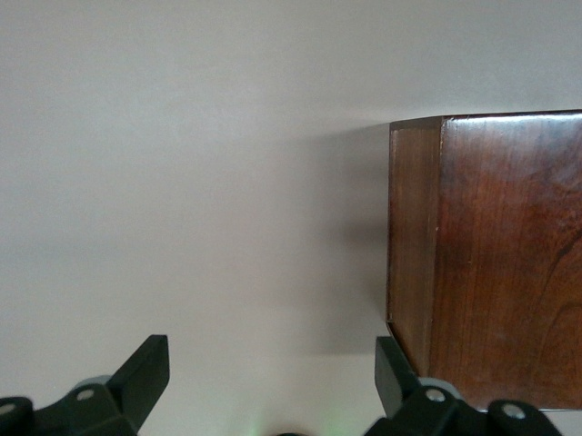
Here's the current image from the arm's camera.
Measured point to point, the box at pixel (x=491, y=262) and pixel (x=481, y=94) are thirty centimetres apart.
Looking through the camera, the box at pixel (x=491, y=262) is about thirty-eight centimetres away.
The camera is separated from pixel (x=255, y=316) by sixty-four centimetres.
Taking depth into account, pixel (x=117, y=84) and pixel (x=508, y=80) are sixty centimetres apart.
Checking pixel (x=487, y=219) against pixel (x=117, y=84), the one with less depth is pixel (x=487, y=219).
